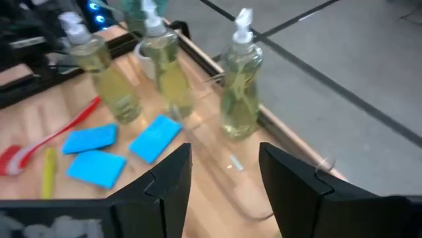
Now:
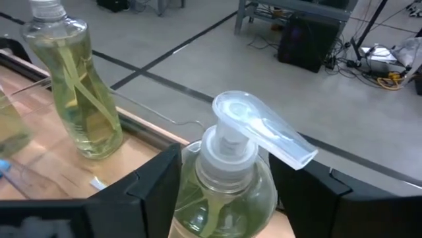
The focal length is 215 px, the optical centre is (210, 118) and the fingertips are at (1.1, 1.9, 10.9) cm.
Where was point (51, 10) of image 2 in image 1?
[245, 47]
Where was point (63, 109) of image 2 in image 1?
[225, 103]
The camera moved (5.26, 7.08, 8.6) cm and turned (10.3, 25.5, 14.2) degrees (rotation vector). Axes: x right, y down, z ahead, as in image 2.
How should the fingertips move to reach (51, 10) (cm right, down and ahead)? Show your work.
In image 1: (245, 47)
Lens distortion: small
With the camera's turn undone = (245, 47) rotated by (-10.3, -25.5, -14.2) degrees = (135, 92)
Parallax in x = 135 - 51 = 84 px
Pixels from centre = 135 - 210 = -75 px
Depth = (focal length * move right - pixels from centre * move ahead) / parallax = (215 * 5.26 - (-75) * 8.6) / 84 = (1130.9 - (-645)) / 84 = 1775.9 / 84 = 21.1 cm
Right of the camera = (x - centre x) * depth / focal length = (51 - 210) * 21.1 / 215 = -15.6 cm
Down from the camera = (y - centre y) * depth / focal length = (10 - 118) * 21.1 / 215 = -10.6 cm
Offset = (right, down, depth) - fingertips = (-15.6, -10.6, 21.1) - (1.1, 1.9, 10.9) = (-16.7, -12.5, 10.2) cm
Would the fingertips close on that exact spot? no
